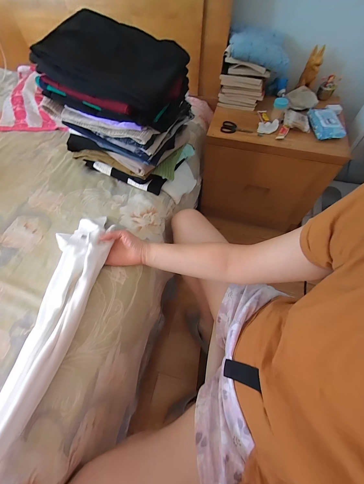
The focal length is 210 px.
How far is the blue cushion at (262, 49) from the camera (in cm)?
72.9
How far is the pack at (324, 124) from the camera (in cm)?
76.8
